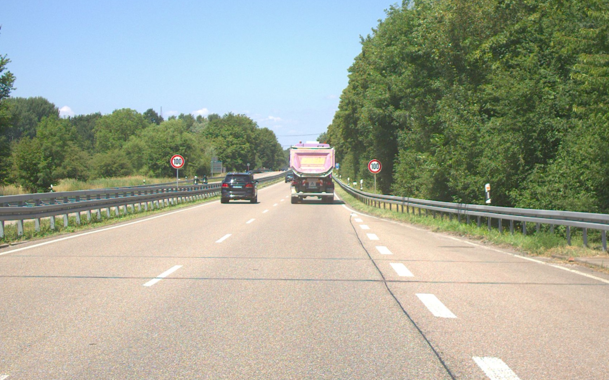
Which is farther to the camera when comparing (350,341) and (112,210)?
(112,210)

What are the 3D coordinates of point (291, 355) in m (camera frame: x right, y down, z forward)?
(-0.12, 1.43, 10.66)

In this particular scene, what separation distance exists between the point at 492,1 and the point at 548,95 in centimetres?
752

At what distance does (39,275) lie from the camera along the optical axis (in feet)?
62.7

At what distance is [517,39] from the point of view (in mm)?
36585

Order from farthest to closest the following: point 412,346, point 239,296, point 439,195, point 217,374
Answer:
point 439,195, point 239,296, point 412,346, point 217,374

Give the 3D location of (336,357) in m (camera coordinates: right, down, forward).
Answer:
(0.28, 1.44, 10.66)

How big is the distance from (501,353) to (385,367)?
1525 mm

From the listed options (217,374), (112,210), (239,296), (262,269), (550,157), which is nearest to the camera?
(217,374)

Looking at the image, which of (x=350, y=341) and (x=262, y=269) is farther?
(x=262, y=269)

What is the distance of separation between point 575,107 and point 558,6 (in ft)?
16.6

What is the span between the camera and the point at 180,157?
66354 millimetres

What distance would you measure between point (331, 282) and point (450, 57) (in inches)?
913

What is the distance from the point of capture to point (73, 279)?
18184mm

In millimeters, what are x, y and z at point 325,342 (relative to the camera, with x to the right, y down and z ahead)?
(194, 1428, 11565)

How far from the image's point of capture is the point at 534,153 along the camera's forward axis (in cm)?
3448

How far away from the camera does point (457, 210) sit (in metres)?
40.0

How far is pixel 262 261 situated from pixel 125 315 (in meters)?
9.15

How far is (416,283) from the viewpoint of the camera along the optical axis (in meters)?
18.7

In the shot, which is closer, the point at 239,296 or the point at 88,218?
the point at 239,296

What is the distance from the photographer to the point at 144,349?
1103cm

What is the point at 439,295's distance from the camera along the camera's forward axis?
16.6 m

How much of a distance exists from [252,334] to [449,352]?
2127 mm
